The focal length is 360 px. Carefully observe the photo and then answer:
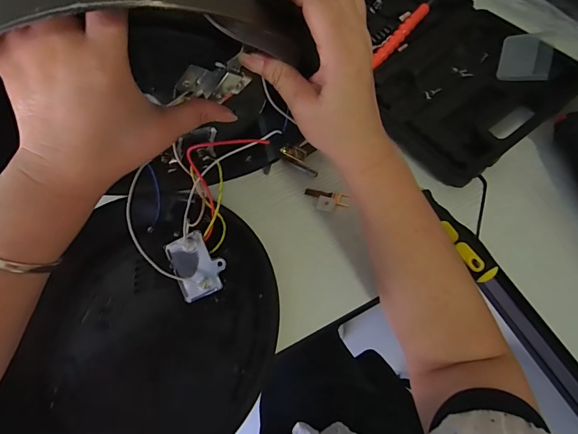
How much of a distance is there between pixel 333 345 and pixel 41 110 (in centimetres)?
53.1

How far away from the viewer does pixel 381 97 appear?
16.07 inches

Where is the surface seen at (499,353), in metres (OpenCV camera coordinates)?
(0.171, 0.110, 0.274)

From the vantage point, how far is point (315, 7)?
20.2cm

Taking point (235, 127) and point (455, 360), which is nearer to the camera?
point (455, 360)

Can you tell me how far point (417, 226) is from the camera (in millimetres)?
264

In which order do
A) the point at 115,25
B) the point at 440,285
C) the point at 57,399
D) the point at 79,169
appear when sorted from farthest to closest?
the point at 57,399 → the point at 440,285 → the point at 79,169 → the point at 115,25

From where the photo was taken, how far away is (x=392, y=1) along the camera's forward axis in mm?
496

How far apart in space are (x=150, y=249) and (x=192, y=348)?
0.124m

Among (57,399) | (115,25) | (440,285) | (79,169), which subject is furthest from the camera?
(57,399)

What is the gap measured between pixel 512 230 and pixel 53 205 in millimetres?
547

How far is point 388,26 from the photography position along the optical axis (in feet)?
1.514

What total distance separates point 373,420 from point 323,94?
521 mm

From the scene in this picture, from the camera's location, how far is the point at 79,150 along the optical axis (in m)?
0.222

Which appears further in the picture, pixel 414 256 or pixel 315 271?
pixel 315 271

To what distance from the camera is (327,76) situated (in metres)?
0.221

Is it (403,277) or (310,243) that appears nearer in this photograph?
(403,277)

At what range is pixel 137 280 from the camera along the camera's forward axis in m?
0.383

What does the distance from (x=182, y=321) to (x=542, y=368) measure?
0.412 meters

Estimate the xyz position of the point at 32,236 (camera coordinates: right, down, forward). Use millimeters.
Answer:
(-158, 12, 236)

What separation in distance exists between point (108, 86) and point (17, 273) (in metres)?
0.141

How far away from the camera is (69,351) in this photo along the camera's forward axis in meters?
0.360

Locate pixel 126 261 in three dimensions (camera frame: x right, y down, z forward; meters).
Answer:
(-0.169, 0.047, 0.392)
